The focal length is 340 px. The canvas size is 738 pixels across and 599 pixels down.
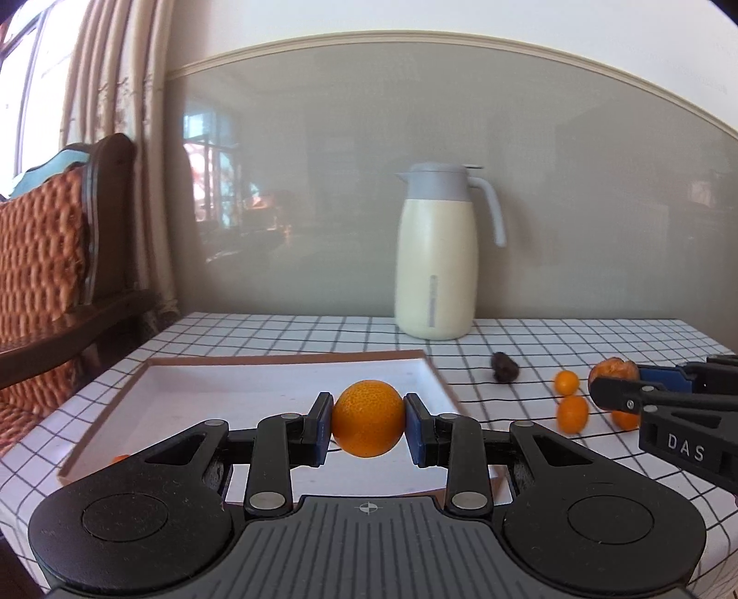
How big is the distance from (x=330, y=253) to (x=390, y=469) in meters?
0.464

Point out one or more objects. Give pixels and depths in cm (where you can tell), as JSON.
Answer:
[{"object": "dark fruit", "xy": [503, 366], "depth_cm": 39.6}, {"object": "orange cushion", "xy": [41, 257]}, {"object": "cream thermos jug", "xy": [437, 257], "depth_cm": 49.6}, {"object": "brown-rimmed white tray", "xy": [240, 362], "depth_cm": 37.1}]

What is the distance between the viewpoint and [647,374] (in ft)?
0.516

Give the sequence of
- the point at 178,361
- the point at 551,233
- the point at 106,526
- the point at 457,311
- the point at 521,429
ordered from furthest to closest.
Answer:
the point at 551,233
the point at 457,311
the point at 178,361
the point at 521,429
the point at 106,526

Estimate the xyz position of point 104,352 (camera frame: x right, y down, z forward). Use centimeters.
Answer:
(-48.5, 6.3, 49.4)

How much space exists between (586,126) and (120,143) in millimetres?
952

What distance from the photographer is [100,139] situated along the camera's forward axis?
0.468 m

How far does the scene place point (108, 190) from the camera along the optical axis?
0.497m

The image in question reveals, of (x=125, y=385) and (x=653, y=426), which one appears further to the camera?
(x=125, y=385)

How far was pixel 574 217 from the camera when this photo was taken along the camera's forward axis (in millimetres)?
587

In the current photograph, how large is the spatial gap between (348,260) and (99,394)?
48.9 cm

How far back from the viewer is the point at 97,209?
0.476m

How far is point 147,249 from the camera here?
24.57 inches

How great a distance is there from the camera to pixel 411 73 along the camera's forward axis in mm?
531

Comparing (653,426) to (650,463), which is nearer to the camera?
(653,426)

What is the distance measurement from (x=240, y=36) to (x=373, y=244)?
57.4 centimetres

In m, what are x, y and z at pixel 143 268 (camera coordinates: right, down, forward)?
(-0.484, -0.108, 0.623)

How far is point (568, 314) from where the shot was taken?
64.7cm
